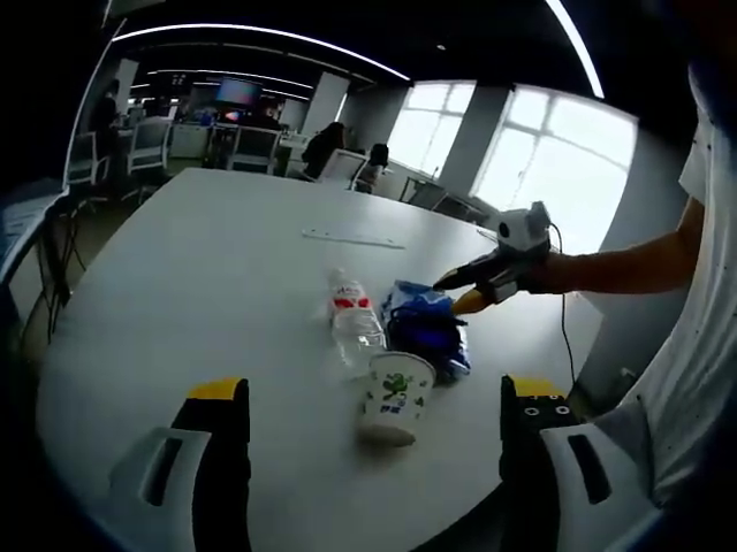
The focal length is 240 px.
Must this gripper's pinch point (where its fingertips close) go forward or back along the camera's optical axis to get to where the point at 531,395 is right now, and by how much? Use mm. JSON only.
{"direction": "back", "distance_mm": 48}

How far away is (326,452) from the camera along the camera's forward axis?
0.568 ft

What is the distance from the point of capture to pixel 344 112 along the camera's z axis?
546.8 cm

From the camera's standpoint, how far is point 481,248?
3.619 ft

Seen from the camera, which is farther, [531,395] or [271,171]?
[271,171]

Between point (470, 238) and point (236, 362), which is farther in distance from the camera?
point (470, 238)

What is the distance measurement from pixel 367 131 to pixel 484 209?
12.440ft

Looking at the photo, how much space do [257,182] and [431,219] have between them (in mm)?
870

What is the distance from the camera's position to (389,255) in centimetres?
60.6

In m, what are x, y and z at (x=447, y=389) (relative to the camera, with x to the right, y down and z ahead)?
(0.097, 0.154, 0.289)

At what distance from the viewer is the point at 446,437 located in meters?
0.221

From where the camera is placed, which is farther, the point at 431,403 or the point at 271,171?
the point at 271,171

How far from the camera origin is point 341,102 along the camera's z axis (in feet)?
16.101

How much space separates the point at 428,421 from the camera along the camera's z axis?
23.6 centimetres

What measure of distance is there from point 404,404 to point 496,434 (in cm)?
16.9

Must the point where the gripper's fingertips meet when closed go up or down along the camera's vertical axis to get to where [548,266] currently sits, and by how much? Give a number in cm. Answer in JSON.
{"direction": "up", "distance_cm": 6.2}

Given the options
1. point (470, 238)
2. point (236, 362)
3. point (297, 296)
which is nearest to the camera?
point (236, 362)

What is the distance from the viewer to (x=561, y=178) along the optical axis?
6.045 ft

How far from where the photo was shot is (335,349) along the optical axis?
292 mm

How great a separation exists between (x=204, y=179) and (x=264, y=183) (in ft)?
0.793

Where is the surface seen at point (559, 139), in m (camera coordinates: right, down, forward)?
(2.027, -1.481, 1.782)

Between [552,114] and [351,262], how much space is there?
307.2 centimetres

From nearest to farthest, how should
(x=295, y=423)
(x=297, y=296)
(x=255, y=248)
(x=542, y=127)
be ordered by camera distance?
(x=295, y=423) → (x=297, y=296) → (x=255, y=248) → (x=542, y=127)

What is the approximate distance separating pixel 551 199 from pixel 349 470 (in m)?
2.781

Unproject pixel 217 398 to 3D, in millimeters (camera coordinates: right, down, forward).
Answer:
(-63, 50, 73)

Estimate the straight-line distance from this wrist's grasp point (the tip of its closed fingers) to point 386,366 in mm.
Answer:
111

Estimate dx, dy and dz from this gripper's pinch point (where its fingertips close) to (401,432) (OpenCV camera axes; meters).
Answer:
(0.025, 0.084, 0.048)
